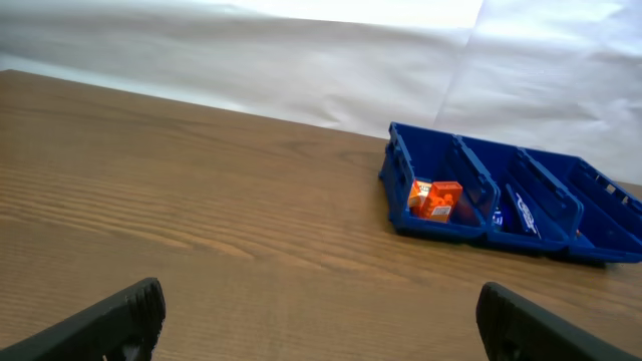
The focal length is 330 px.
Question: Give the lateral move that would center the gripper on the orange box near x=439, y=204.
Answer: Around 0.130 m to the right.

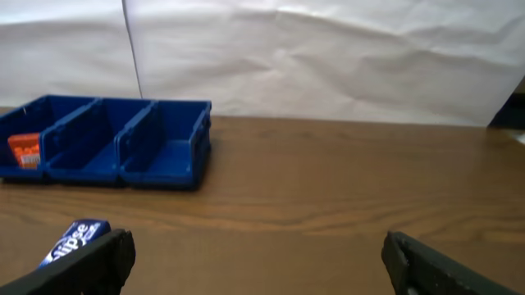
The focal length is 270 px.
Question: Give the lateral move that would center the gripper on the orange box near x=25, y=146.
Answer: Around 0.334 m to the left.

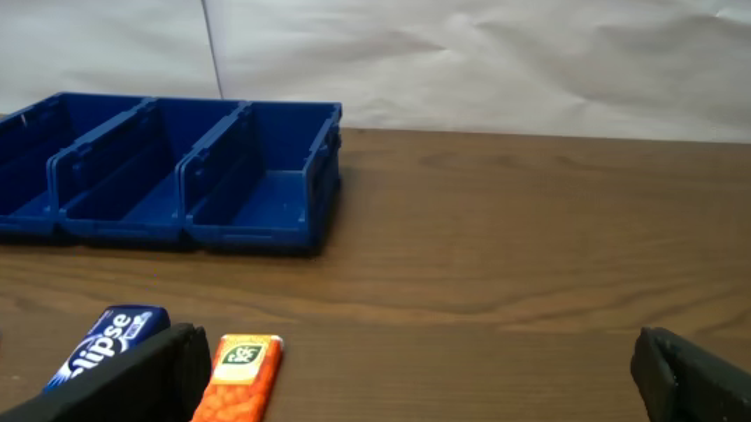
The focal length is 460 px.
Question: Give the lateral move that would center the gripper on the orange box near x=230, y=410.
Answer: Around 0.106 m to the left.

